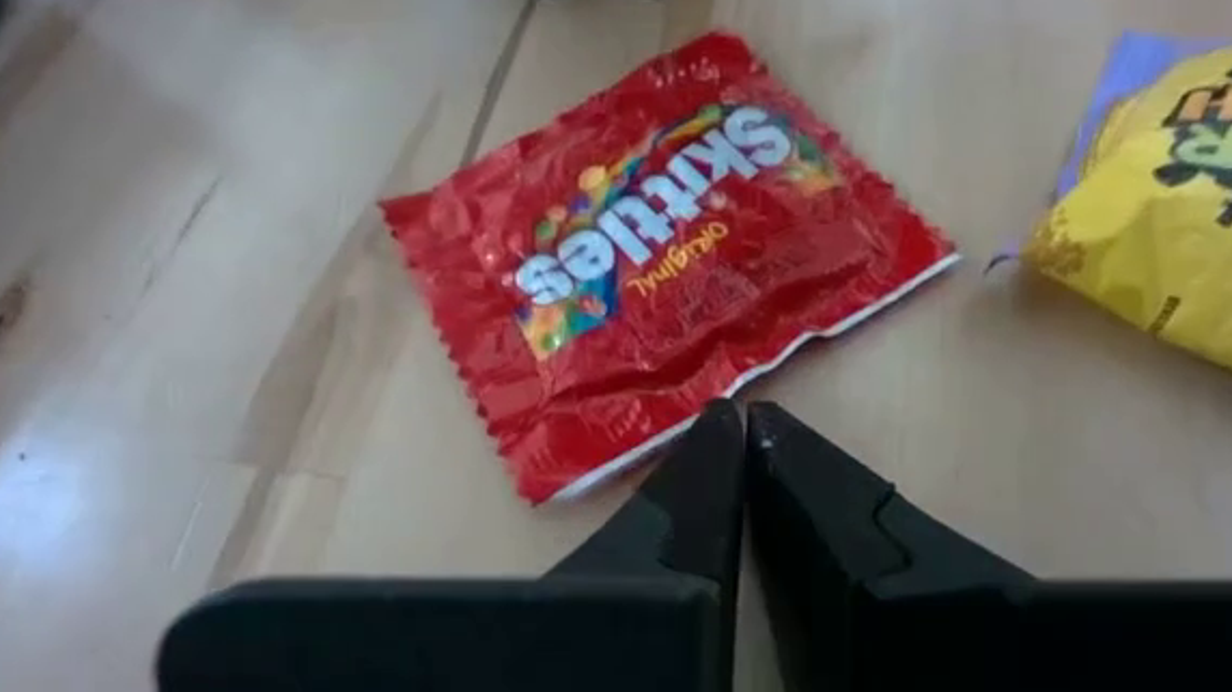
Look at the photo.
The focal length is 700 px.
If the robot shifts sideways to the camera's left, does it go toward or away from the yellow Sour Patch packet near (x=1198, y=231)?
=> Away from.
Which side of the red packet near (x=670, y=238), right or left as the camera sees it, would you poke so that it slides closer to the yellow Sour Patch packet near (x=1198, y=231)?
=> Left.
